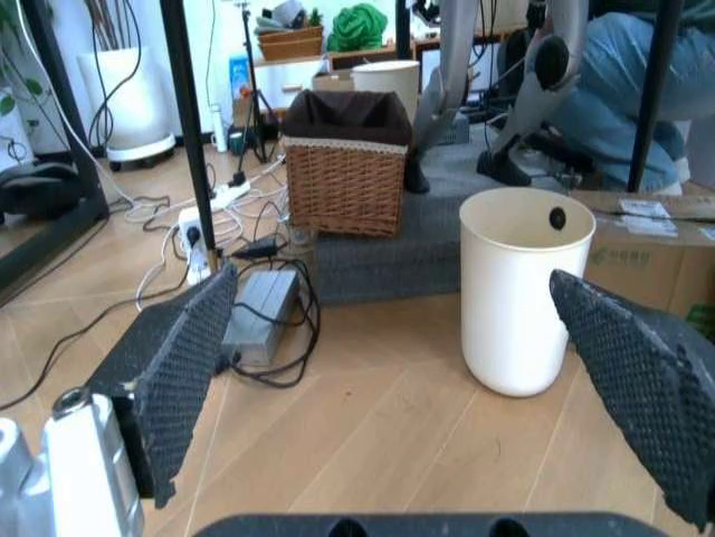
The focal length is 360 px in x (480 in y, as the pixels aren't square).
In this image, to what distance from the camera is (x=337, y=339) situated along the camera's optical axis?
0.877 meters

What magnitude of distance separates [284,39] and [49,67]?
115.2 cm

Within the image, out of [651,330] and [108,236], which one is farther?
[108,236]

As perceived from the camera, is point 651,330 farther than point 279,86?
No

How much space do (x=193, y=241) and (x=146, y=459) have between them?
1.117 m

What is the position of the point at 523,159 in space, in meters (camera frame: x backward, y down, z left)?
(-1.402, -0.326, -0.658)

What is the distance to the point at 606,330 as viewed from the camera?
10.2 centimetres

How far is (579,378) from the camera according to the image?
0.723 m

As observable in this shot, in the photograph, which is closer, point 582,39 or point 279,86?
point 582,39

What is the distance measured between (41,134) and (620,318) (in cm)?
327.1

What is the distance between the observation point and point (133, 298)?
3.603 feet

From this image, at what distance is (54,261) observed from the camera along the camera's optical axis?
1.337 metres

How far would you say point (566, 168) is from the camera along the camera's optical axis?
1.327m

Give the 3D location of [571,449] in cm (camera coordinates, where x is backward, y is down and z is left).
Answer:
(-61.6, 22.9, -37.3)

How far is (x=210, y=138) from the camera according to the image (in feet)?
8.419

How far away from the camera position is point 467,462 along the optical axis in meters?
0.617

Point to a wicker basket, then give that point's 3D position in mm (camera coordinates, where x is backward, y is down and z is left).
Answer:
[344,161], at (-903, -204, 25)

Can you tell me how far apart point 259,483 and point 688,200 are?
3.178 feet
